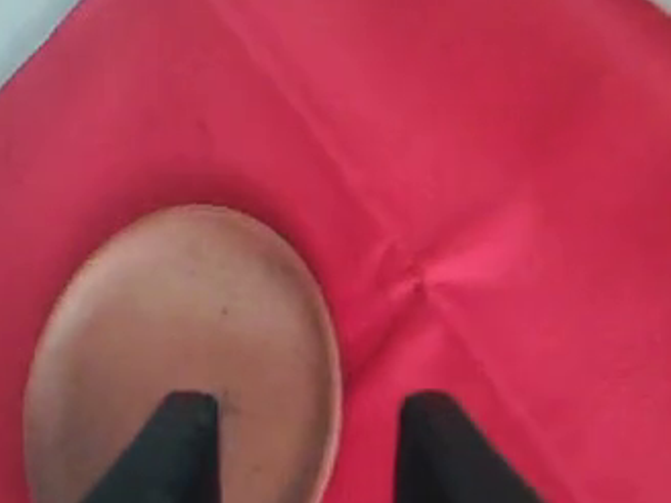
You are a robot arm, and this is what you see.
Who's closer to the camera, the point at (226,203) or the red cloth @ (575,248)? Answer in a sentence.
For the point at (226,203) versus the red cloth @ (575,248), closer to the camera is the red cloth @ (575,248).
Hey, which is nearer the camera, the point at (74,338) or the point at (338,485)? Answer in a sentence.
Depth-wise, of the point at (74,338) and the point at (338,485), the nearer is the point at (338,485).
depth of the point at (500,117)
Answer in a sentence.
From the viewpoint of this photo, the point at (500,117) is 34.6 cm away.
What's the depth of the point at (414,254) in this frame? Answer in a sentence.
In this image, the depth of the point at (414,254) is roughly 35.2 cm.
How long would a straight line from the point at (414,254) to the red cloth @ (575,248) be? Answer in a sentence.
The point at (414,254) and the red cloth @ (575,248) sit about 5.7 cm from each other.
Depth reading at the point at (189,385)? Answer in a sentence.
The depth at the point at (189,385) is 38.6 cm.
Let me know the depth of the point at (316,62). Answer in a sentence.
The range from the camera to the point at (316,62) is 39.2 cm.
